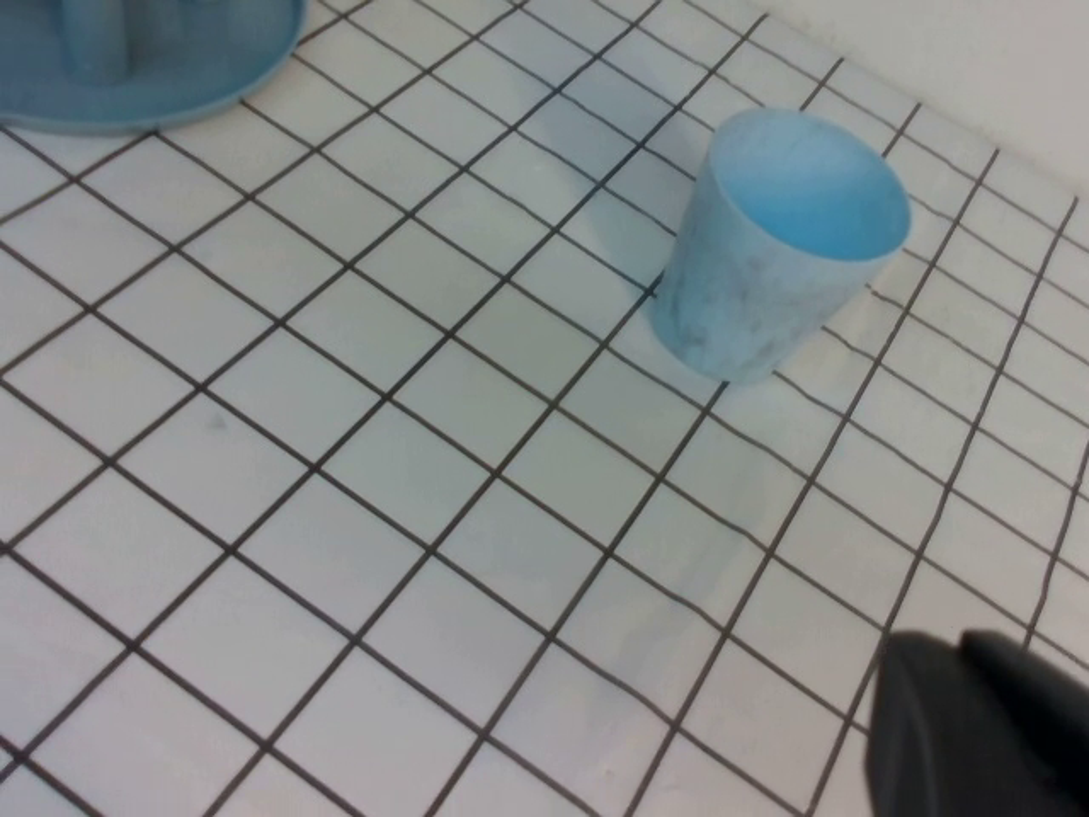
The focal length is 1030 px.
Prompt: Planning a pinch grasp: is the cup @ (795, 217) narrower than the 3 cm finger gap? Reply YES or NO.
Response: NO

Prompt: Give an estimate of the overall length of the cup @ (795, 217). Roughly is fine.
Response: around 10 cm

